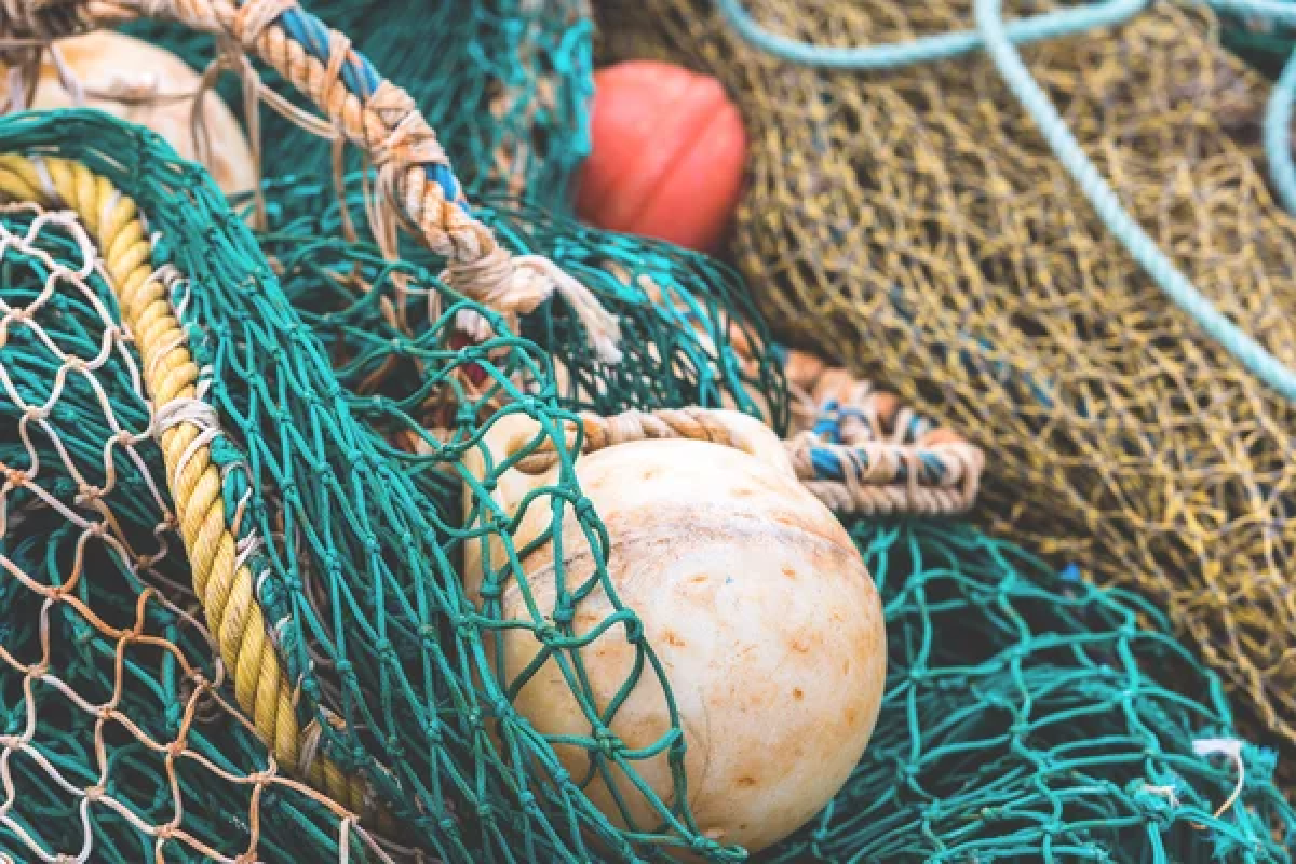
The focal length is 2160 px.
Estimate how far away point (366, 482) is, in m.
1.296
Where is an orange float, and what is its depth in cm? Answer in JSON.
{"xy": [662, 154], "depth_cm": 183.5}
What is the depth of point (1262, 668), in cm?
157.1
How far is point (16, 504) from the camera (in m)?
1.315
